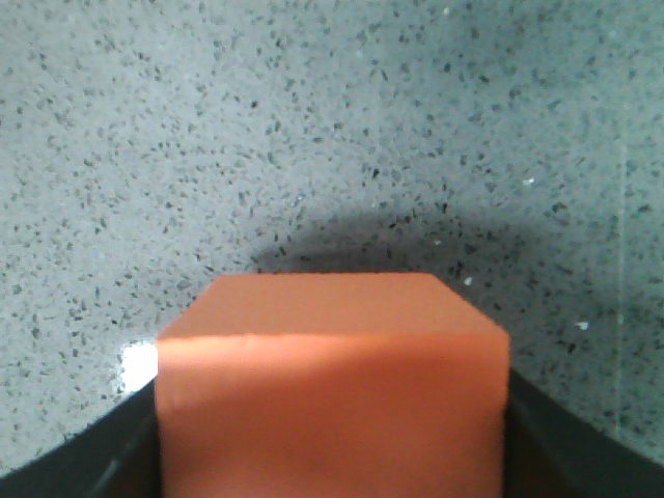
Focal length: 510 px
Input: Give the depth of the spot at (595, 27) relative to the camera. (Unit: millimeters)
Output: ~149 mm
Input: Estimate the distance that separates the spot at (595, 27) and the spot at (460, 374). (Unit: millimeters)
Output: ~123 mm
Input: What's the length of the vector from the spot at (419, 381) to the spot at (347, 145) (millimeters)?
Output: ~93 mm
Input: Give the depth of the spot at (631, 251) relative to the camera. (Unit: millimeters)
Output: ~149 mm
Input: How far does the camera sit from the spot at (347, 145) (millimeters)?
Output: ~155 mm
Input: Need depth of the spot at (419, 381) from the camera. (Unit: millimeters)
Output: ~77 mm
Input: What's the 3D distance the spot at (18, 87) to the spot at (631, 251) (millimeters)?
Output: ~193 mm
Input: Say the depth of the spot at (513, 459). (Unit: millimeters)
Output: ~69 mm
